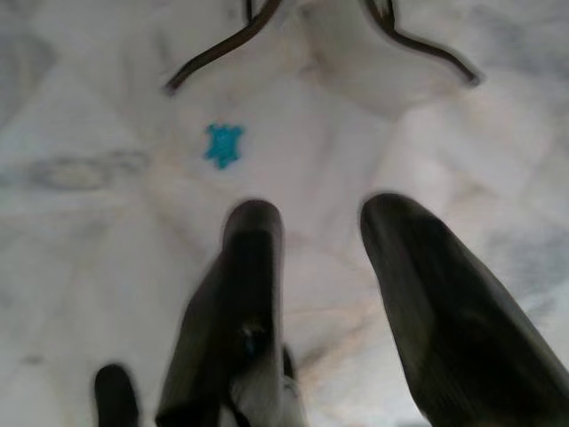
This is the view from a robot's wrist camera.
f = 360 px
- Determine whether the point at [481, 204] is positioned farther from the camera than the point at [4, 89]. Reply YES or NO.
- NO.
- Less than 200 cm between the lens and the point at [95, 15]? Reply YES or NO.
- YES.
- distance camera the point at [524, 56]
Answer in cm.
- 77.2 cm.
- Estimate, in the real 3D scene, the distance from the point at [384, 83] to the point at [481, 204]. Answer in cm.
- 32.1 cm.
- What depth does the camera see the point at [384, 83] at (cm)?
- 76.8 cm.
